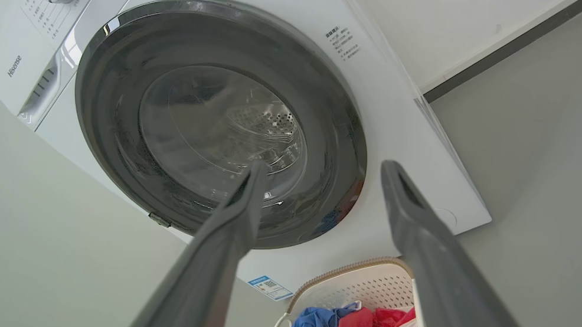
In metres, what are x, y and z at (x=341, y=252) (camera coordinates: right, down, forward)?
(0.116, 0.204, 0.672)

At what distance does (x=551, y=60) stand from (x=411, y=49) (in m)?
0.40

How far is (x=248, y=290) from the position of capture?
1.05 m

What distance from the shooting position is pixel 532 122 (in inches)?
26.04

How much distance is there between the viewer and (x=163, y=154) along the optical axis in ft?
1.94

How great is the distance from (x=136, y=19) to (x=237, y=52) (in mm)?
130

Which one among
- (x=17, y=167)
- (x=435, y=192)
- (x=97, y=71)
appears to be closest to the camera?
(x=97, y=71)

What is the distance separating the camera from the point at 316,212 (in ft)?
1.77

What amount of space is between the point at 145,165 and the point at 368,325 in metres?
0.52

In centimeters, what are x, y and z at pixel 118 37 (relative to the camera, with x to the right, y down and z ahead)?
(-22.8, -16.7, 39.7)

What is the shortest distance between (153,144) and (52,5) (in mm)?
257

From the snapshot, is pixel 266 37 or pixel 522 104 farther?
pixel 522 104

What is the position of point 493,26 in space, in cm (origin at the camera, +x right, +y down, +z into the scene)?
(63.3, -43.2, 83.6)

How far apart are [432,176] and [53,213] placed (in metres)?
1.37

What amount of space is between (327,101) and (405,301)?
1.473ft

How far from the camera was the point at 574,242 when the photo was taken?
454 mm

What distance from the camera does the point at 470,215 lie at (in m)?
0.55

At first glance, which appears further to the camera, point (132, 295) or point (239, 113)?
point (132, 295)

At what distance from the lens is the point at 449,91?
98.8cm

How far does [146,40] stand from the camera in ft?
1.30

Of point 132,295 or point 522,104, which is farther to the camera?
point 132,295

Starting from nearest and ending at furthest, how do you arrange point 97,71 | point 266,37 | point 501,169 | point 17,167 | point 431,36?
point 266,37 < point 97,71 < point 501,169 < point 431,36 < point 17,167

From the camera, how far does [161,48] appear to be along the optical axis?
0.41 meters
